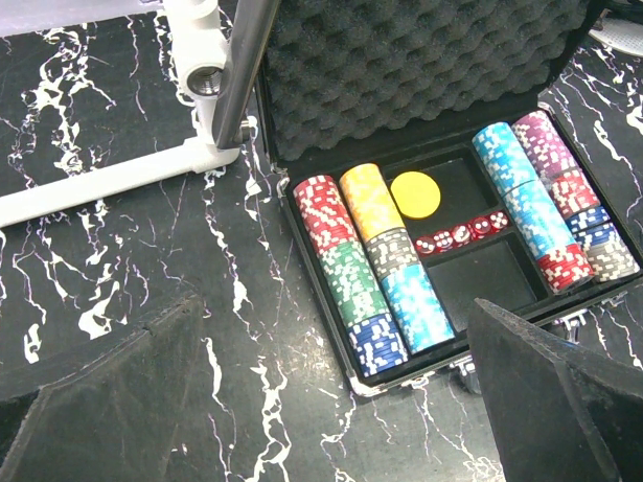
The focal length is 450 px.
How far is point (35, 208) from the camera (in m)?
0.404
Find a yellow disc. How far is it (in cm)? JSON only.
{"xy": [414, 188], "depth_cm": 44.2}
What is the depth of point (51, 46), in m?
0.485
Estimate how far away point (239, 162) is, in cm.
45.3
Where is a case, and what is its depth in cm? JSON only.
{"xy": [487, 271], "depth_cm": 42.5}
